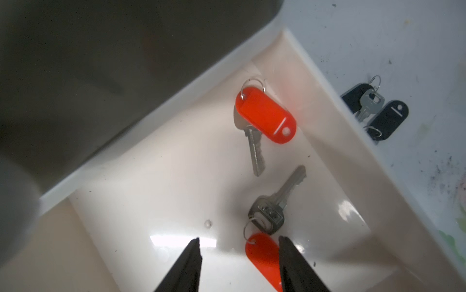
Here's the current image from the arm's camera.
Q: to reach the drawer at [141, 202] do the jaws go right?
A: no
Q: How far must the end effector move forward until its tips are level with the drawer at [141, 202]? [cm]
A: 4.3
